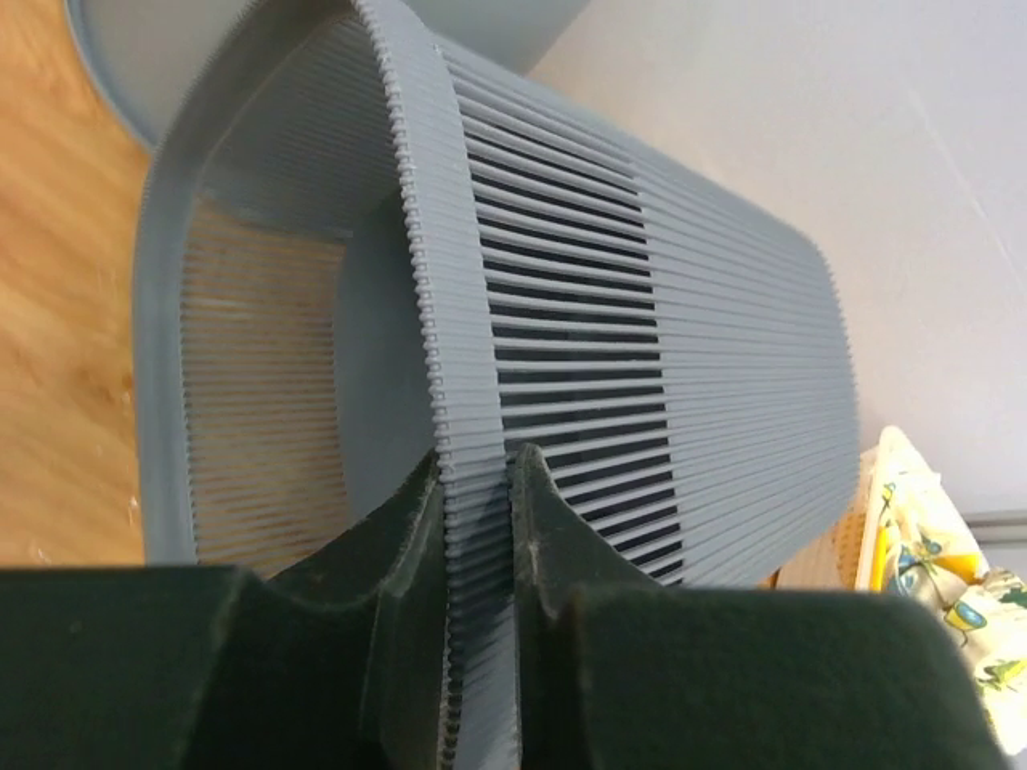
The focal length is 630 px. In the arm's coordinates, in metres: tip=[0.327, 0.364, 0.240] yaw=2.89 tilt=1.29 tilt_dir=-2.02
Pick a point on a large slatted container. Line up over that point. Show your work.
Large slatted container: pixel (437, 191)
Spot straight below the gripper: (247, 541)
Error right in the picture: about -0.027 m, after correcting for the viewing angle (in raw pixels, the point is right of the landing spot)
Error up in the picture: about 0.053 m
Picture right, in the arm's axes = (cos(yaw), sin(yaw)) = (cos(2.89), sin(2.89)) = (-0.969, 0.249)
Picture up, in the arm's axes = (-sin(yaw), cos(yaw)) = (-0.249, -0.969)
Move = error right * picture right + error up * picture up = -0.027 * (-0.969, 0.249) + 0.053 * (-0.249, -0.969) = (0.013, -0.058) m
New position = tip + move = (0.327, 0.364) + (0.013, -0.058) = (0.340, 0.306) m
Distance to move = sqrt(0.013^2 + (-0.058)^2) = 0.059 m
Lined up to begin with (within 0.02 m)? 0.059 >= 0.02, so no
